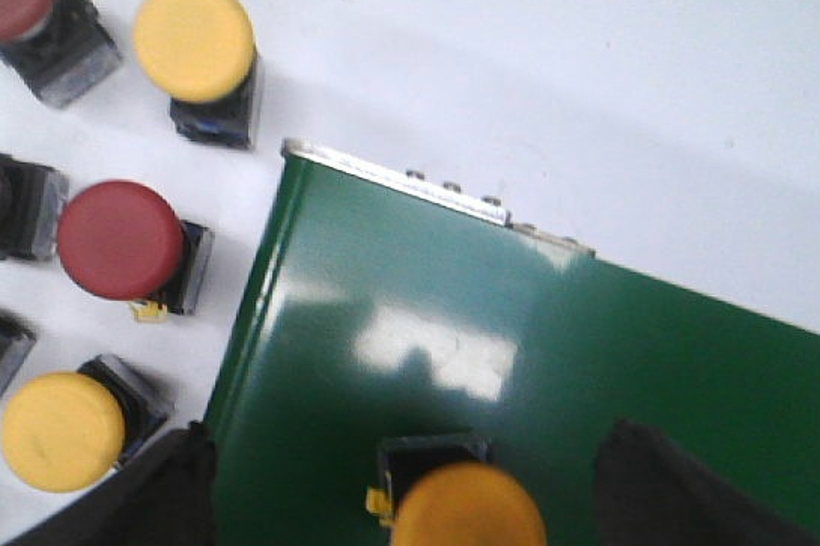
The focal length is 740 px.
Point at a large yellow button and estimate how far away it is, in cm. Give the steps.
Pixel: (191, 24)
Edge pixels: (134, 42), (253, 42)
Size in pixels = 253 - 134 = 119 px
Real size ≈ 3.7 cm
Distance = focal length · real size / size in pixels = 740 · 3.7 / 119 = 23.0 cm
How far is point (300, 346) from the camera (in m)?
0.246
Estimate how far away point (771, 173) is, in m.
0.335
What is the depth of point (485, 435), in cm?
25.2
